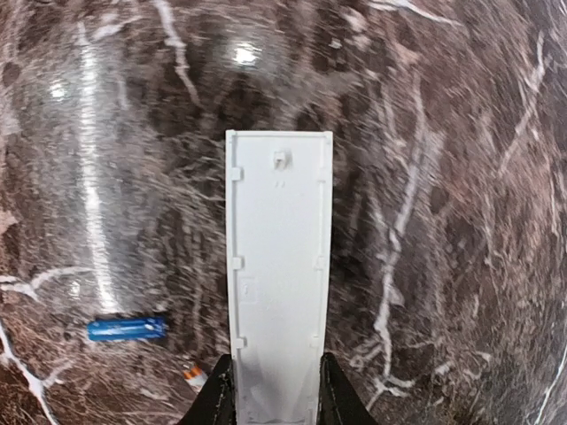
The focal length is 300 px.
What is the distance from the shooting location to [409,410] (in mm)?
164

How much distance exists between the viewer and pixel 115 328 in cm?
12.8

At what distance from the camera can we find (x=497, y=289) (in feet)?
0.547

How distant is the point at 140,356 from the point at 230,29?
175 mm

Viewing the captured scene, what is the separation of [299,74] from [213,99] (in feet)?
0.143

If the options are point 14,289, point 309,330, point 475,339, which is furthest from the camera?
point 475,339

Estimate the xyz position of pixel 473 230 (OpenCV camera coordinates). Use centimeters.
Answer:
(12.2, 1.1, 16.0)

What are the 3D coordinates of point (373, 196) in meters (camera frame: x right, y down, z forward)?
(0.050, -0.009, 0.148)

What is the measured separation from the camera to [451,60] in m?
0.151

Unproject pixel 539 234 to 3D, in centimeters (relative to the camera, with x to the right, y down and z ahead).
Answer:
(20.3, 1.6, 17.1)

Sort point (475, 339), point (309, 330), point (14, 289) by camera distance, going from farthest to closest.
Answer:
point (475, 339)
point (14, 289)
point (309, 330)

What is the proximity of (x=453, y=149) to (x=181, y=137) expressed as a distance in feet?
0.489

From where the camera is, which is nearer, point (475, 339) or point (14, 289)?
point (14, 289)

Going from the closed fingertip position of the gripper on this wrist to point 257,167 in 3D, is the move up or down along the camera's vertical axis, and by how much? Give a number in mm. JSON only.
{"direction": "up", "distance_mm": 64}

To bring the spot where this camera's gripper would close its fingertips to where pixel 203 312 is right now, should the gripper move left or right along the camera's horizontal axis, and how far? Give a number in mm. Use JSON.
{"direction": "left", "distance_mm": 36}

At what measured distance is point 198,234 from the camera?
0.451 feet

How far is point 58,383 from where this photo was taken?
0.130 m

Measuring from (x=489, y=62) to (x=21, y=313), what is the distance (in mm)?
337

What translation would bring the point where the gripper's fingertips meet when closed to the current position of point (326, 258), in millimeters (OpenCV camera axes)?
(14, -39, -10)

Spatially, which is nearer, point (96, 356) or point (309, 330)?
point (309, 330)

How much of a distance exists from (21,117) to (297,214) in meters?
0.158

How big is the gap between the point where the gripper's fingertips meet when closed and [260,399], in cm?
1.3

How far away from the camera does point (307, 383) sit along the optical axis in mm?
89

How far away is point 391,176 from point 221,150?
3.41 inches

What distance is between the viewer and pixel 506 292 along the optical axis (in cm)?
16.9

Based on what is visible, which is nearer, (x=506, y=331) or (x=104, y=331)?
(x=104, y=331)

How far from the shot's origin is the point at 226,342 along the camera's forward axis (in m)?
0.143
